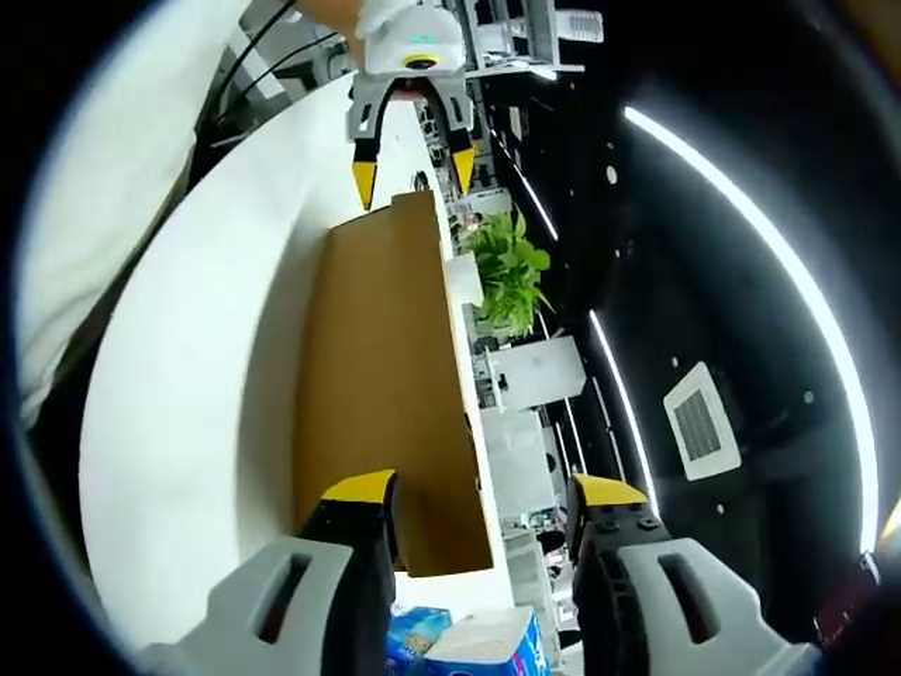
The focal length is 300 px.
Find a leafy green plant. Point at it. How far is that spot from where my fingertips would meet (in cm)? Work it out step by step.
Where the fingertips would meet: at (498, 463), depth ≈ 12.8 cm
Leafy green plant: at (511, 264), depth ≈ 78.5 cm
Forward = object depth - fingertip depth = 78.5 - 12.8 = 65.7 cm
Right of the fingertips ≈ 9.2 cm
Down from the fingertips ≈ -27.0 cm
Straight-line distance = √(forward² + right² + down²) = √(65.7² + 9.2² + (-27.0)²) = 71.6 cm
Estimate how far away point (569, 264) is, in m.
4.381
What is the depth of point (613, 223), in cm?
312.2
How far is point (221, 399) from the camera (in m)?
0.107
